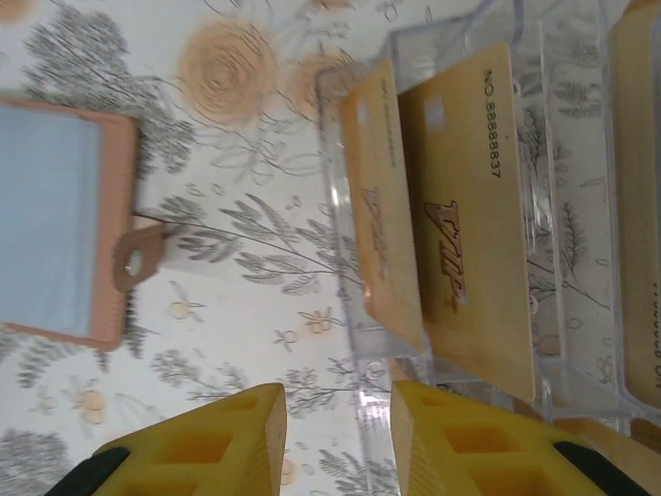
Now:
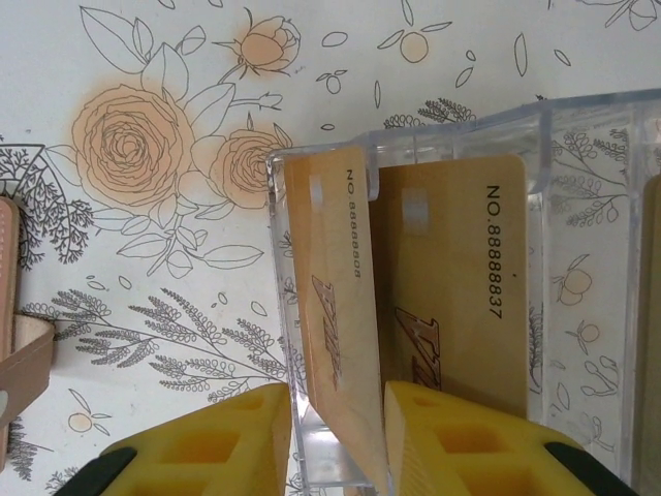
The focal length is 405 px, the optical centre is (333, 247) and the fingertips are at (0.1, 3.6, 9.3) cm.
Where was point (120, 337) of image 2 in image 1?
[213, 236]
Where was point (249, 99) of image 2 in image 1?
[321, 31]
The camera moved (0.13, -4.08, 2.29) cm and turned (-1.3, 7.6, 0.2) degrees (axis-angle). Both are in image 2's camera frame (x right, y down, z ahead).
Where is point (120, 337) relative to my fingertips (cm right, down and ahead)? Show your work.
Same point in image 1: (213, 236)
Lens distortion: small
Without the rotation = (213, 236) rotated by (1.3, -7.6, -0.2) degrees = (152, 227)
Disparity in y = 227 - 337 = -110 px
Pixels from centre = 227 - 247 = -20 px
Depth = (focal length × move down - pixels from centre × move ahead) / disparity = (405 × (-4.08) - (-20) × 2.29) / (-110) = (-1652.4 - (-45.8)) / (-110) = -1606.6 / (-110) = 14.6 cm
Right of the camera = (x - centre x) × depth / focal length = (120 - 333) × 14.6 / 405 = -7.7 cm
Down from the camera = (y - centre y) × depth / focal length = (337 - 247) × 14.6 / 405 = 3.2 cm
From the fingertips = (right, down, depth) - fingertips = (-7.7, 3.2, 14.6) - (0.1, 3.6, 9.3) = (-7.8, -0.4, 5.3) cm
Between the fingers? no
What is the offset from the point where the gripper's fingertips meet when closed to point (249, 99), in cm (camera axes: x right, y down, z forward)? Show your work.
Same point in image 1: (321, 31)
Lens distortion: small
Without the rotation = (321, 31) rotated by (1.3, -7.6, -0.2) degrees = (265, 16)
Disparity in y = 16 - 99 = -83 px
Pixels from centre = 16 - 247 = -231 px
Depth = (focal length × move down - pixels from centre × move ahead) / disparity = (405 × (-4.08) - (-231) × 2.29) / (-83) = (-1652.4 - (-528.99)) / (-83) = -1123.41 / (-83) = 13.5 cm
Right of the camera = (x - centre x) × depth / focal length = (249 - 333) × 13.5 / 405 = -2.8 cm
Down from the camera = (y - centre y) × depth / focal length = (99 - 247) × 13.5 / 405 = -4.9 cm
From the fingertips = (right, down, depth) - fingertips = (-2.8, -4.9, 13.5) - (0.1, 3.6, 9.3) = (-2.9, -8.5, 4.2) cm
Between the fingers? no
